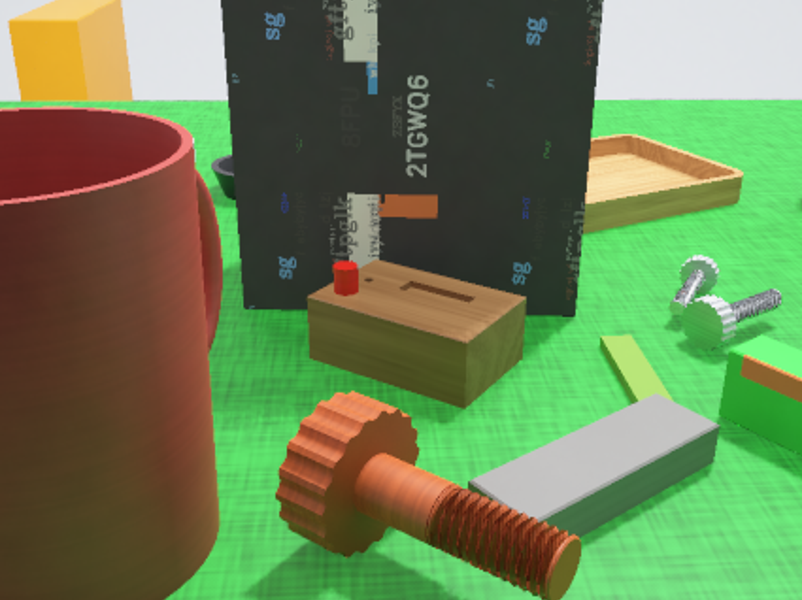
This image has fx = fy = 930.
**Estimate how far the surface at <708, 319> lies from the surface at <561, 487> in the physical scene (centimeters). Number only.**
15.4

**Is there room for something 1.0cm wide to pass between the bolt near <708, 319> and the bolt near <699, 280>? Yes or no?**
no

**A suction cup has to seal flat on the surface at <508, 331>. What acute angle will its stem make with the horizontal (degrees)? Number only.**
0

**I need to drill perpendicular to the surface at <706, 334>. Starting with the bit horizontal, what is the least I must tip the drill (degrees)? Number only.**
0

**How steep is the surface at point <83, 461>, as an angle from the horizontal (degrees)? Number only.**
89

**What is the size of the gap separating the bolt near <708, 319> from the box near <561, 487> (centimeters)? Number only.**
7.5

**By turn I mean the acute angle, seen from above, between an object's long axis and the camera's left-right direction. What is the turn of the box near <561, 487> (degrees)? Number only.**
37

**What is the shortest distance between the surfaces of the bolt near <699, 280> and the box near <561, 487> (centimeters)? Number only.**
9.8

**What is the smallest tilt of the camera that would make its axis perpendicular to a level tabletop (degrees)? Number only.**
66

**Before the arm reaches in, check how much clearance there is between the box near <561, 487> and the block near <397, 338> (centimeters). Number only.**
5.6

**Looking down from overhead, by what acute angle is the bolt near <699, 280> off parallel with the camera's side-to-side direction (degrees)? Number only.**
61

